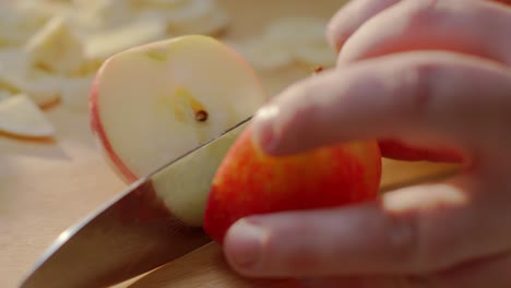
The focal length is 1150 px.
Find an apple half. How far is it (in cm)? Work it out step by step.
Location: (170, 109)
Edges: (107, 159), (238, 55)
Size in pixels = √((238 - 107)² + (159 - 55)²) = 167 px
Physical size ≈ 6.3 cm
Depth = focal length × physical size / size in pixels = 1150 × 6.3 / 167 = 43.4 cm
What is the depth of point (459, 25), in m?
0.37
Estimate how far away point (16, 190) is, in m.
0.45
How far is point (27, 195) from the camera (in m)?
0.45
